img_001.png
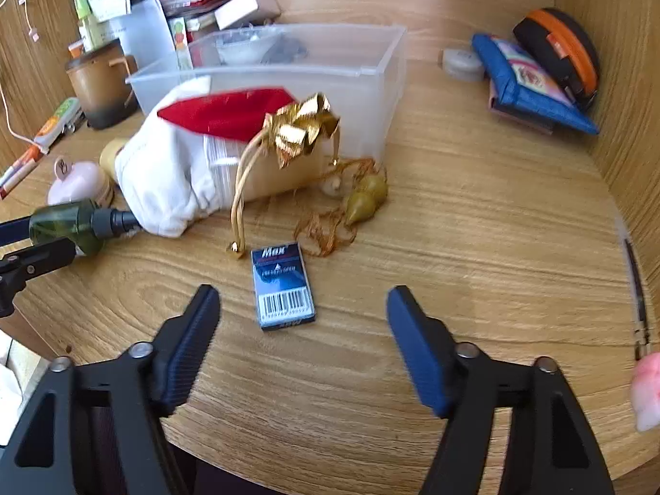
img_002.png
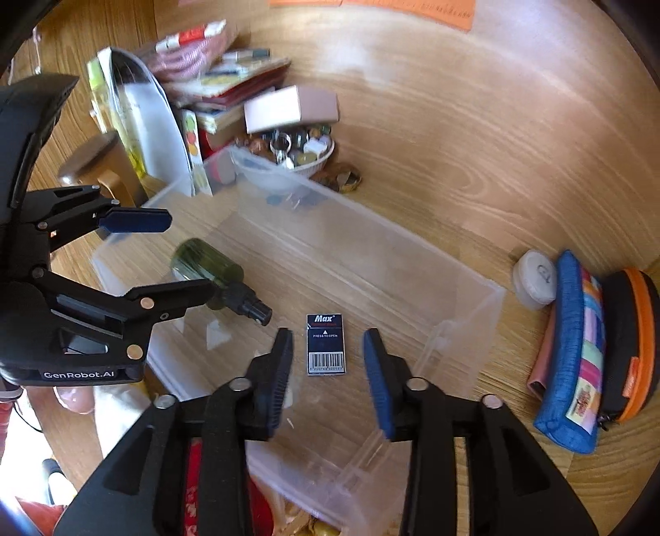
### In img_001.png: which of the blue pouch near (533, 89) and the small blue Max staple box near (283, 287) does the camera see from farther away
blue pouch

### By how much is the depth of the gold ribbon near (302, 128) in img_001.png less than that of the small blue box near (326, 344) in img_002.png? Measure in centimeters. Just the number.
4.1

